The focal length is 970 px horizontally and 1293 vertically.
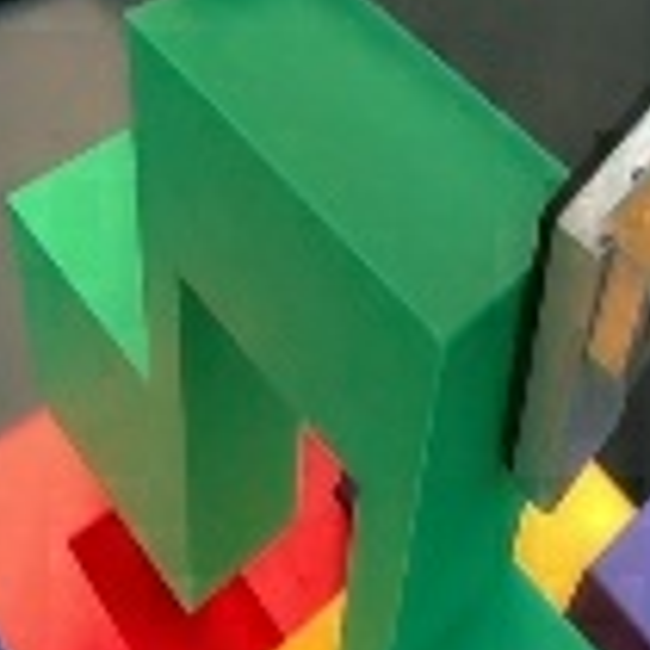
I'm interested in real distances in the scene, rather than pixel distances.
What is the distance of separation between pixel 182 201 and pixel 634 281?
0.067 metres

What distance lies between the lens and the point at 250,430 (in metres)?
0.181

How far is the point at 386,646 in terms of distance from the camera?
0.137 metres

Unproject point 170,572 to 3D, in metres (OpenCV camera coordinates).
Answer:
(-0.031, 0.038, 0.193)

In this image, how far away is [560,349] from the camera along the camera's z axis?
10.9 centimetres

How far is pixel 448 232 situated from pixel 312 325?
0.067 feet

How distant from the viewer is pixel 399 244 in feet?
0.369

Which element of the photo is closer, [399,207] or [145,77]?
[399,207]

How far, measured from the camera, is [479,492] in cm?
13.0

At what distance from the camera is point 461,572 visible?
0.140 metres

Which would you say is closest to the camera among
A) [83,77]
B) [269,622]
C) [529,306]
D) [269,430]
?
[529,306]

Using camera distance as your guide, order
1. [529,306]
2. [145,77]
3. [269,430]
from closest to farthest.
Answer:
[529,306]
[145,77]
[269,430]

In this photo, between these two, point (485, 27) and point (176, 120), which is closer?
point (176, 120)

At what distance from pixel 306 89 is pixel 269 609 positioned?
14.6 centimetres

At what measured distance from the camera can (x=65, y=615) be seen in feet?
0.791

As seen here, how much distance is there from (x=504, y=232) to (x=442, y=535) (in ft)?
0.109

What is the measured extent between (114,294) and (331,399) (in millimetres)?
68

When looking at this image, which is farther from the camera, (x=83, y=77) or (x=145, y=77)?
(x=83, y=77)

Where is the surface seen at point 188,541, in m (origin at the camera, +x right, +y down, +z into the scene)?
(-0.026, 0.031, 0.183)

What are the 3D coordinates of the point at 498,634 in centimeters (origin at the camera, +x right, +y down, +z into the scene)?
(2.7, 3.7, 15.0)

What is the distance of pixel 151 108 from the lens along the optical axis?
0.139 m

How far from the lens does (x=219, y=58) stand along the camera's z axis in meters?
0.131

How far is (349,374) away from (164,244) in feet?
0.136
